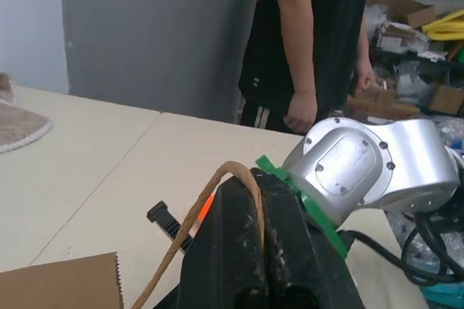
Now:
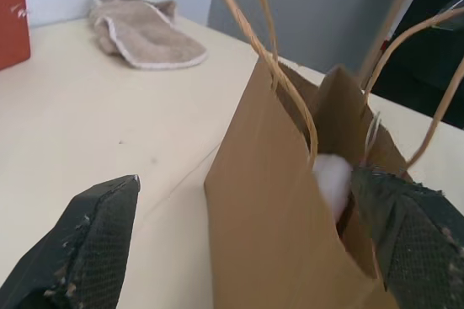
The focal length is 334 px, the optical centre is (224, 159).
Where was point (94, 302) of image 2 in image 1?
on the gripper
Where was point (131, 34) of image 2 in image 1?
out of view
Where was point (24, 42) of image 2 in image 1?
out of view
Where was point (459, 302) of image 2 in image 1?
on the gripper
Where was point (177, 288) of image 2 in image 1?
out of view
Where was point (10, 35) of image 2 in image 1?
out of view
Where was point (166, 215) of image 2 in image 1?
out of view
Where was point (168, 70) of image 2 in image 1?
out of view
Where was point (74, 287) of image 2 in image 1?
on the gripper
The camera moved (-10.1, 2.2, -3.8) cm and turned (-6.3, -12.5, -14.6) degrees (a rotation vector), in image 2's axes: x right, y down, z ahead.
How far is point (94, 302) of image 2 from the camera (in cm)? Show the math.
Match in image 1: it moves with the camera, so can't triangulate
Depth by eye ≈ 6.6 cm
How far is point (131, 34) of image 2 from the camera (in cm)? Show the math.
Match in image 1: out of view, so can't triangulate
Depth by eye ≈ 53.5 cm
